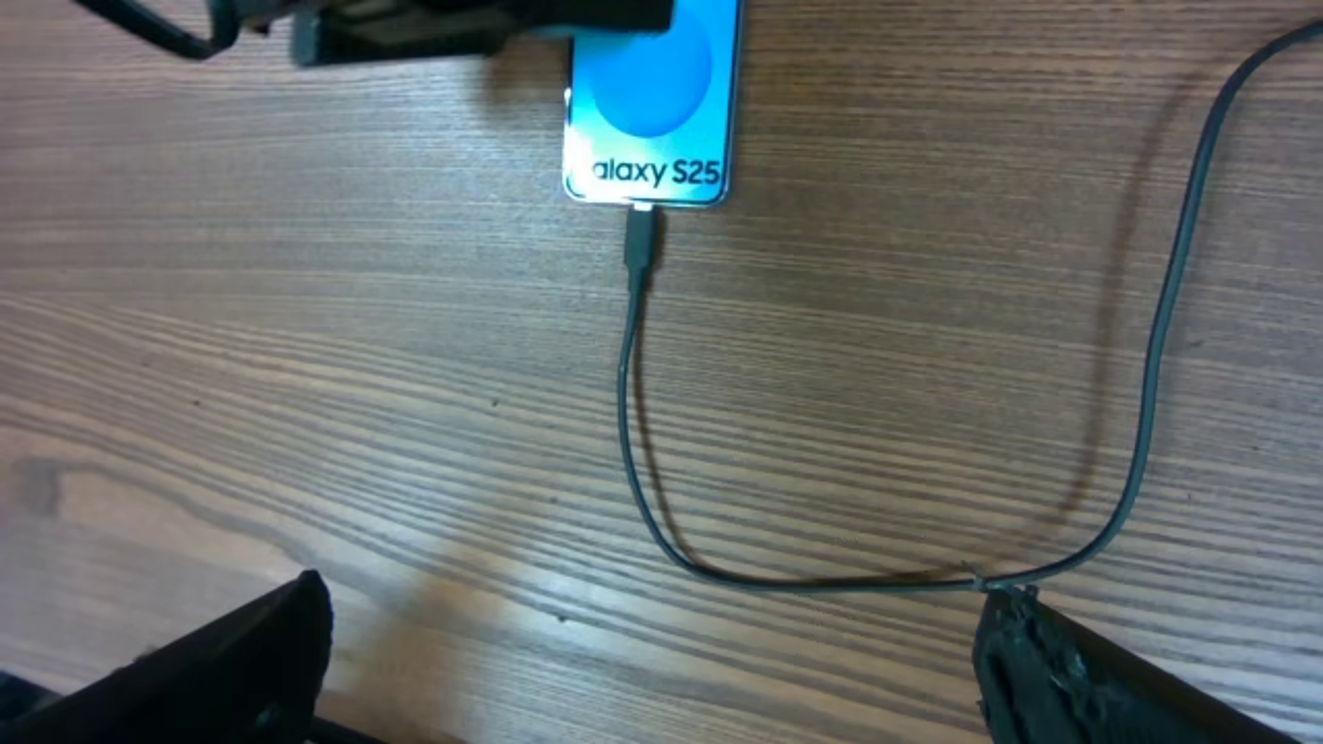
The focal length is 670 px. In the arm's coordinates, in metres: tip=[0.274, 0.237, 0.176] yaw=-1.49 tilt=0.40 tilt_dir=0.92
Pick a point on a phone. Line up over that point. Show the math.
Phone: pixel (650, 96)
Where the gripper would land: (797, 382)
Offset right in the image ≈ -0.061 m
Offset up in the image ≈ 0.113 m
Image right, in the arm's axes = (cos(yaw), sin(yaw)) = (cos(-1.49), sin(-1.49)) = (0.081, -0.997)
Image up, in the arm's axes = (-sin(yaw), cos(yaw)) = (0.997, 0.081)
Move = offset right · image right + offset up · image up = -0.061 · (0.081, -0.997) + 0.113 · (0.997, 0.081) = (0.108, 0.070) m
New position = tip + move = (0.274, 0.237) + (0.108, 0.070) = (0.382, 0.307) m
Distance to move = √(0.108² + 0.070²) = 0.129 m
Lined up before moving (within 0.02 m)? 0.129 ≥ 0.02, so no
